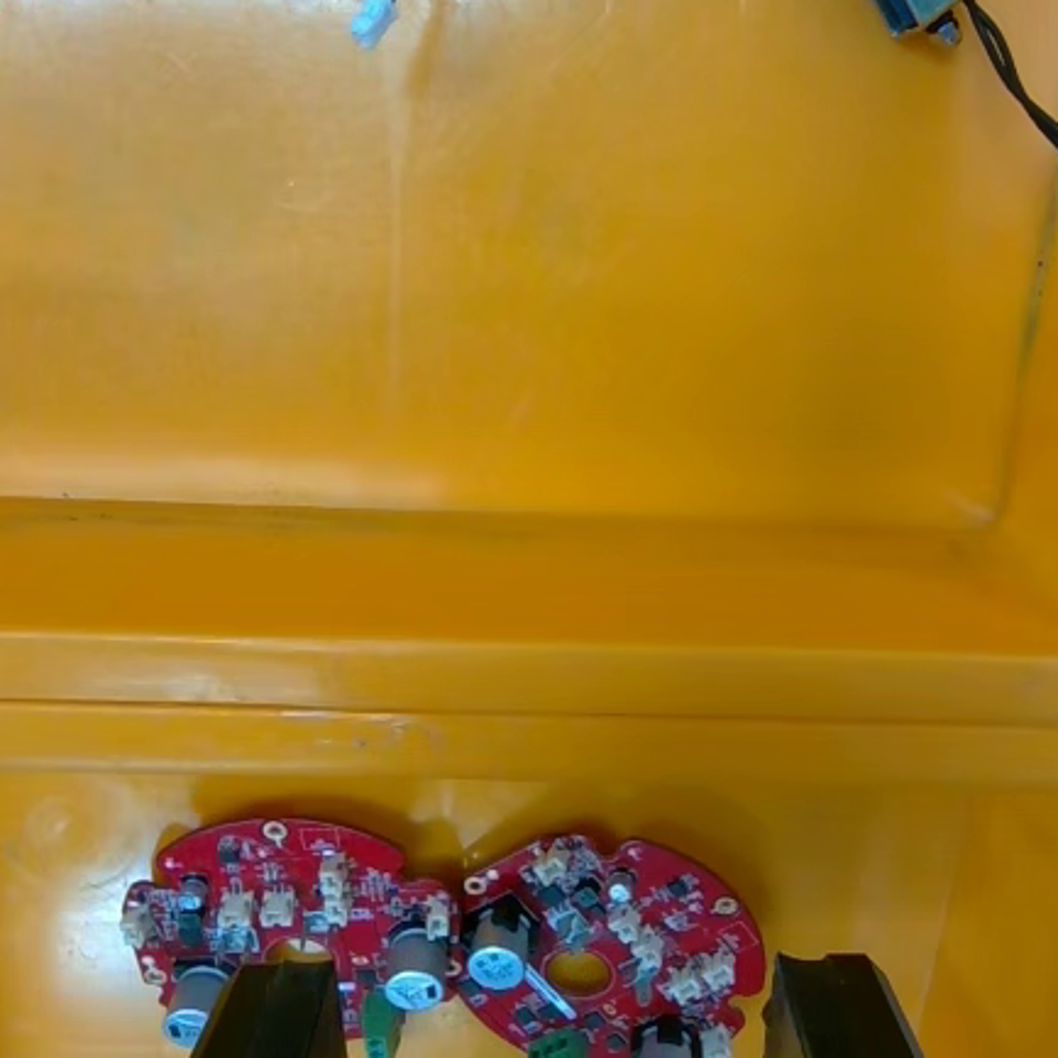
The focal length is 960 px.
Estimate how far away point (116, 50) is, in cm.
20.3
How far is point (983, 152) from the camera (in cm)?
21.7
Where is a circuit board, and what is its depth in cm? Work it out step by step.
Location: (233, 893)
Edge pixels: (129, 891), (458, 952)
Size in pixels = √((458 − 129)² + (952 − 891)²) = 335 px
True size ≈ 9.1 cm
Depth = focal length × true size / size in pixels = 960 × 9.1 / 335 = 26.1 cm
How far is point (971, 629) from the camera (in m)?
0.195
